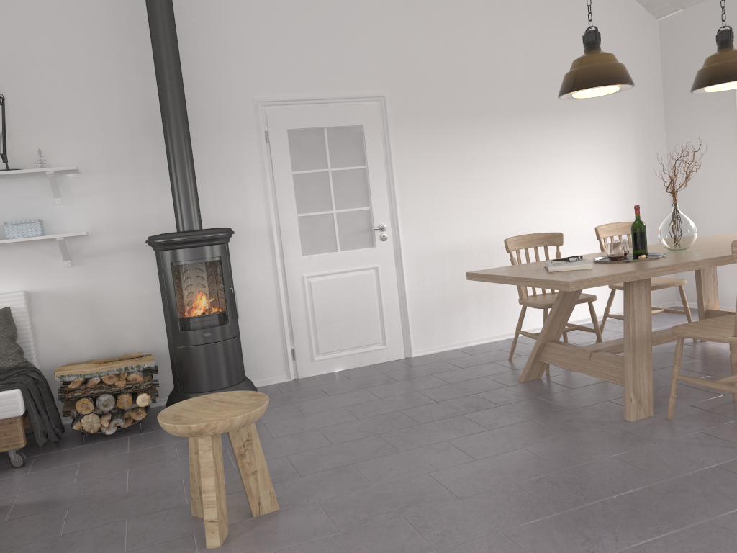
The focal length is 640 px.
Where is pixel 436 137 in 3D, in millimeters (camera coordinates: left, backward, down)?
(-543, -5098, -1112)

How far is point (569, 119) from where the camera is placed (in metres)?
5.52

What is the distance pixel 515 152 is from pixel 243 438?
370cm

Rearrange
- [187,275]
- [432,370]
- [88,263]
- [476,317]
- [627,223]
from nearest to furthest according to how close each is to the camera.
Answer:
[187,275] < [88,263] < [432,370] < [627,223] < [476,317]

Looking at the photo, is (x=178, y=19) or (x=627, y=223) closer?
(x=178, y=19)

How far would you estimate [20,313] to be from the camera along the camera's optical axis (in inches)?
159

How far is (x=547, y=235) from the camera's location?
467cm

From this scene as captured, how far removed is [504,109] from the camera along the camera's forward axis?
209 inches

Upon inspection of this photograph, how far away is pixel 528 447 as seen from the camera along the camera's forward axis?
2996mm

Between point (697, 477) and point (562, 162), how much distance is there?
352cm

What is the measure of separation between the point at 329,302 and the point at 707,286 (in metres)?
2.67

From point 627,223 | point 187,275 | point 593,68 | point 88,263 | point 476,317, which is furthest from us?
point 476,317

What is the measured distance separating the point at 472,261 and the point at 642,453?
266cm

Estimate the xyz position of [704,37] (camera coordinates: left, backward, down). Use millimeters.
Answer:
(-2831, -5369, -2013)

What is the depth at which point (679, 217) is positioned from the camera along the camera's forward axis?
3.78 meters

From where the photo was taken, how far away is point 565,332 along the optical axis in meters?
4.47

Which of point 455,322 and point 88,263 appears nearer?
point 88,263

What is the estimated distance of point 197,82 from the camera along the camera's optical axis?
4450 mm

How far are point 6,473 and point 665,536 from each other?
3.21 meters

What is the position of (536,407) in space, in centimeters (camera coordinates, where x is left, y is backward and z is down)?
(-93, -355, 73)

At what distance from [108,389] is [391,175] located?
8.39 ft

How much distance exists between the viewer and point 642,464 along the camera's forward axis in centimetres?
268
